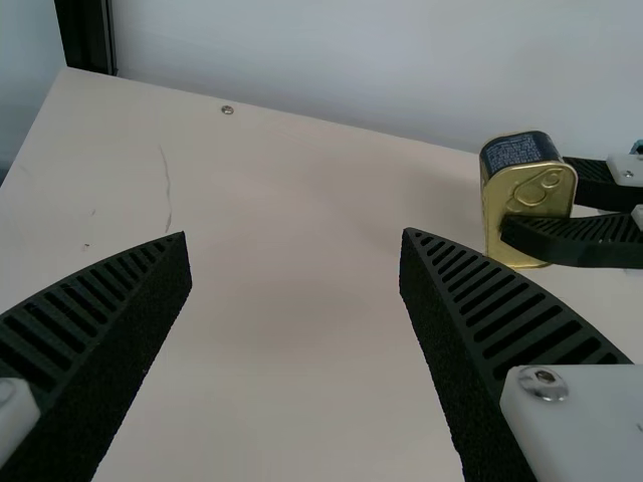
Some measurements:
Prompt: How far does the spot at pixel (394, 236) lie from the point of view of this shot? Round it.
Response: 16 in

Prompt: Estimate the extra distance from the camera to the spot at pixel (478, 141) compared with the spot at pixel (272, 307). Round it.
Response: 11 in

Prompt: Roughly how much farther back than the spot at pixel (36, 435) is the spot at pixel (261, 121)? Round it.
Response: 15 in

